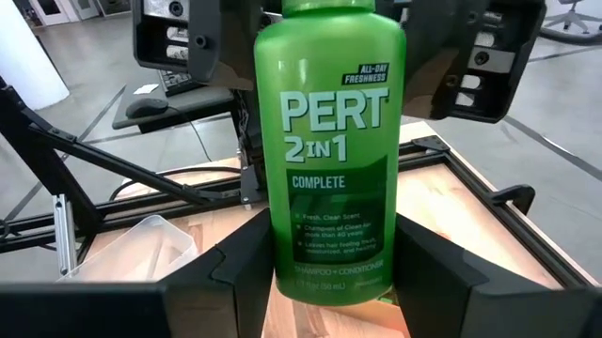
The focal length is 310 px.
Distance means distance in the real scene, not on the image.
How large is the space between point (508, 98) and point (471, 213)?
1.468 ft

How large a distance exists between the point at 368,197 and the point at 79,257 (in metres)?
0.655

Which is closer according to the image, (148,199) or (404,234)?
(404,234)

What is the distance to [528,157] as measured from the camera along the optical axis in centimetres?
198.9

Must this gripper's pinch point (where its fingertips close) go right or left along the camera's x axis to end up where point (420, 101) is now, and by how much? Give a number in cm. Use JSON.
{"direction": "right", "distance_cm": 3.8}

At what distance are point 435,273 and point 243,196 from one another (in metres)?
0.556

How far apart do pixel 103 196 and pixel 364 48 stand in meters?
0.811

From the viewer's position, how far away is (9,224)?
0.636m

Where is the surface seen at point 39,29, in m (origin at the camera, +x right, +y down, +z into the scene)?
(-4.289, -2.307, 4.953)

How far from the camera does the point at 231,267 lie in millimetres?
64

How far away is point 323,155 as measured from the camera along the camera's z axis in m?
0.076

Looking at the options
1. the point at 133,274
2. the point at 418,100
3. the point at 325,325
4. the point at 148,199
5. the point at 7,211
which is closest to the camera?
the point at 418,100

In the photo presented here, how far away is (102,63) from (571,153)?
19.561 ft

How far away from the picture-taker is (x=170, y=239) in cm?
53.7

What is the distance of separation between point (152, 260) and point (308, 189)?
0.538 metres

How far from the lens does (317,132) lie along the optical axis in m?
0.075

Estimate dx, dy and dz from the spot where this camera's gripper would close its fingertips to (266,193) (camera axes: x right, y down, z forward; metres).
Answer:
(-0.079, 0.030, 0.499)

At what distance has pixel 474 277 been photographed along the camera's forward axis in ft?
0.198

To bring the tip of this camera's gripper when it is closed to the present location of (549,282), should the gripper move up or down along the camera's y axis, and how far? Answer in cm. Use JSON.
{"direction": "down", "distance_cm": 13.5}

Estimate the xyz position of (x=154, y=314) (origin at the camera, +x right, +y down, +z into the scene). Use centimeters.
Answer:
(-1.7, 1.6, 3.4)

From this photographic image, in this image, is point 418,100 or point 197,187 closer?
point 418,100

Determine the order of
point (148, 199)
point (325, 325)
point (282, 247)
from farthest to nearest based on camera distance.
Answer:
1. point (148, 199)
2. point (325, 325)
3. point (282, 247)

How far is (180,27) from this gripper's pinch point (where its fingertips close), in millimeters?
114

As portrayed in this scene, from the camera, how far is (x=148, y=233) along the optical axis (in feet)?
1.713

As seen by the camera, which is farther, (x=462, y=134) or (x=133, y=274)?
(x=462, y=134)

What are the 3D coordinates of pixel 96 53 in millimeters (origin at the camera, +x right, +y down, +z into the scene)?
(-3457, -1960, 5087)

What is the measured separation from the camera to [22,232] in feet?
2.083
